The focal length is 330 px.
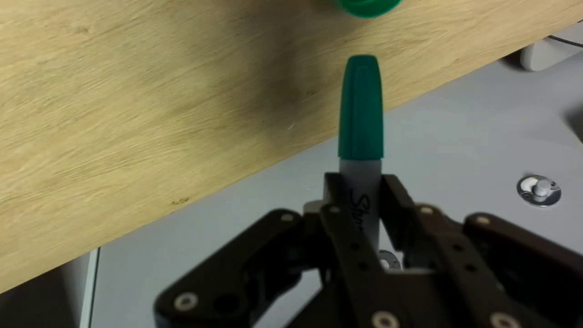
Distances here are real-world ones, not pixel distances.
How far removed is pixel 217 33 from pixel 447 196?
56.9 centimetres

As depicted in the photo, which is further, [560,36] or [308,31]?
[560,36]

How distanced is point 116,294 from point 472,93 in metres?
1.00

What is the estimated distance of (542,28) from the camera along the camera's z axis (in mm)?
469

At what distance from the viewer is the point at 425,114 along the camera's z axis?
79.0cm

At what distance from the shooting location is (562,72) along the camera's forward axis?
0.78 m

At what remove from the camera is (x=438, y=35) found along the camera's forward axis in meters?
0.42

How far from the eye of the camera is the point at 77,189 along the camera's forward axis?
0.41 meters

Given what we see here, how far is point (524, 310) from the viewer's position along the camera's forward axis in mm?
73

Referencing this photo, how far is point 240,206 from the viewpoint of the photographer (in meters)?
0.79

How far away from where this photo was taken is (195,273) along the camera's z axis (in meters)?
0.09

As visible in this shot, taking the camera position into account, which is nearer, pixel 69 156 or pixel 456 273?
pixel 456 273

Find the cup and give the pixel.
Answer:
(370, 7)

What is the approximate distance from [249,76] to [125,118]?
0.476ft

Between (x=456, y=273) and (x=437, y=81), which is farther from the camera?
(x=437, y=81)

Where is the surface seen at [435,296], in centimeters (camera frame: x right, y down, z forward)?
(3.7, 3.4, 8.7)

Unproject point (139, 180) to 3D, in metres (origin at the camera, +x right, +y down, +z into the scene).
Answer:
(-0.199, 0.020, 0.433)

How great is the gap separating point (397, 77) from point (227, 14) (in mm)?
238
